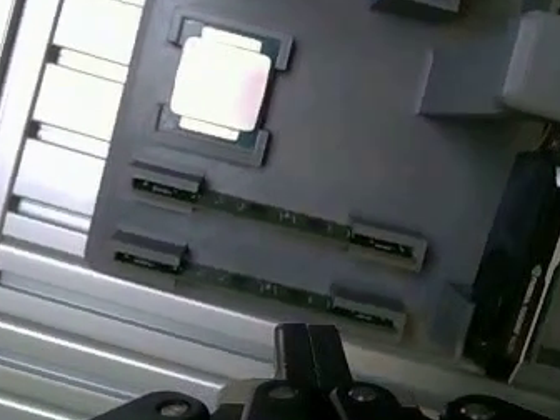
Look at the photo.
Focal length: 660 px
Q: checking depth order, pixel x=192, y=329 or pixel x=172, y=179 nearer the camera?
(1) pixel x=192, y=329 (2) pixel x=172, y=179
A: 2
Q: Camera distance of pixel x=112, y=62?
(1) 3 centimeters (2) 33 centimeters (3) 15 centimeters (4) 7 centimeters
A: 2
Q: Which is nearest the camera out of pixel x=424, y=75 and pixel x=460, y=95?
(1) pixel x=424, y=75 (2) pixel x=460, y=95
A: 2
